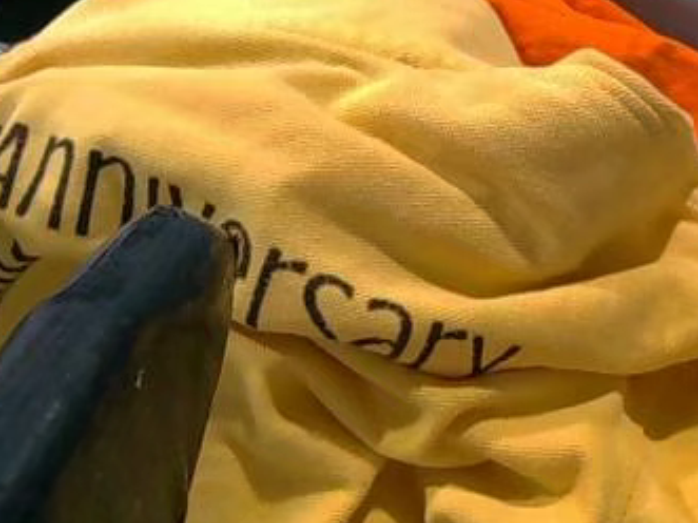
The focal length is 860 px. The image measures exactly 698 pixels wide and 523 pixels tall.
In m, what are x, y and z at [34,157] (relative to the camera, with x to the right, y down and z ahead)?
(-0.082, -0.028, 0.233)

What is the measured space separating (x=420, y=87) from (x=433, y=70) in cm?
1.2

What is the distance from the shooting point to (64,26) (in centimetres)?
26.5

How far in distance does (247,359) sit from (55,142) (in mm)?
76

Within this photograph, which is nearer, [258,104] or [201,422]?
[201,422]

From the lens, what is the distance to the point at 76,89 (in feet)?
0.785

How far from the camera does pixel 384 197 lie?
212mm

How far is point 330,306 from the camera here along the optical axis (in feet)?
0.702

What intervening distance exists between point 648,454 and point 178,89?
0.158 meters

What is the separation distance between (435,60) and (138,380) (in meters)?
0.177

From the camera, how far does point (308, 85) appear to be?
0.227 m

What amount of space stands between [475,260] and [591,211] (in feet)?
0.108

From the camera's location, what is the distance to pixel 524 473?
0.216 meters

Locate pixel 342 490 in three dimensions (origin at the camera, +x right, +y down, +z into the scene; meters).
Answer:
(-0.001, 0.060, 0.229)

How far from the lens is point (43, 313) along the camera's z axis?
0.080 meters

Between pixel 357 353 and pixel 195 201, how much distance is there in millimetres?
56

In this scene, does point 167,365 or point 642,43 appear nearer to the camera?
point 167,365

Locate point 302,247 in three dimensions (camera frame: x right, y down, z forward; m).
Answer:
(-0.011, -0.003, 0.213)

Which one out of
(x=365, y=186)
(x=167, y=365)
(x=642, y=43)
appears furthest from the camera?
(x=642, y=43)

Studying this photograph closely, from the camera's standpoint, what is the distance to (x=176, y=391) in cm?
8.6

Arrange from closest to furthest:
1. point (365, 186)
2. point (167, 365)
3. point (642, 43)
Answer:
1. point (167, 365)
2. point (365, 186)
3. point (642, 43)

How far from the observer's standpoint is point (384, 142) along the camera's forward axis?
0.713 feet

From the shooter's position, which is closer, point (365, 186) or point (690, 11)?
point (365, 186)
